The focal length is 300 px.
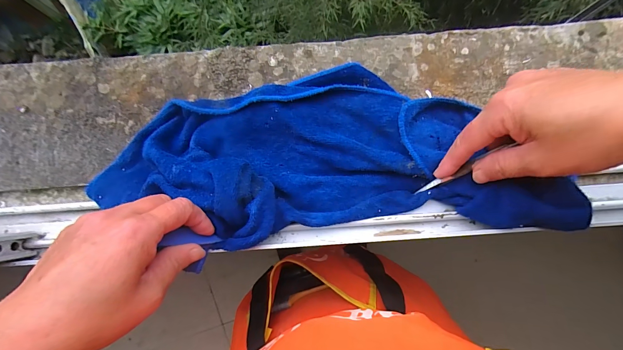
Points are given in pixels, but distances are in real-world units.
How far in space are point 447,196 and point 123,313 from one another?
0.254 m

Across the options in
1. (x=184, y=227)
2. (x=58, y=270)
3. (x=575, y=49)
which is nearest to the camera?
(x=58, y=270)

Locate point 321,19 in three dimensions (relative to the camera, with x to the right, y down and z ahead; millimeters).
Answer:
(77, -1231, 2348)

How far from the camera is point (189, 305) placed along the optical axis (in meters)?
1.169

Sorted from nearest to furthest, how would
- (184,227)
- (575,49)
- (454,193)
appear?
(184,227), (454,193), (575,49)

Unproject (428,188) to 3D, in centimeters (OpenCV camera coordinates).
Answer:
(10.7, 1.3, 27.0)

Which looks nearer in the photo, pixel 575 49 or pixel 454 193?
pixel 454 193

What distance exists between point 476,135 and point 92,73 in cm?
35.1

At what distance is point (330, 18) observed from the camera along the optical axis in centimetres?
234.0

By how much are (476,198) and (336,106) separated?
5.78 inches

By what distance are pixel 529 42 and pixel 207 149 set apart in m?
0.326

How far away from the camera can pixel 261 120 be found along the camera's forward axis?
0.273 metres

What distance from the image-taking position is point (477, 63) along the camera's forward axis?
28.8 centimetres

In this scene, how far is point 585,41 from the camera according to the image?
0.289 meters

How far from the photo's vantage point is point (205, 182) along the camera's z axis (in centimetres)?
23.7

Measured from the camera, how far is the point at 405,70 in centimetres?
28.9

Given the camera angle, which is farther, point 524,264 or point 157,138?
point 524,264

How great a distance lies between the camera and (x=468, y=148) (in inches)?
8.83

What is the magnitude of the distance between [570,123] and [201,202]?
25.0 cm

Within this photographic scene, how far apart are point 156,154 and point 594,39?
16.62 inches

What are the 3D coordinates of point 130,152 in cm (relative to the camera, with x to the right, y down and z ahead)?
(-17.2, -2.1, 28.2)

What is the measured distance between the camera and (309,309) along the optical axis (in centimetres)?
37.6

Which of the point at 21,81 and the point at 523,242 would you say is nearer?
the point at 21,81
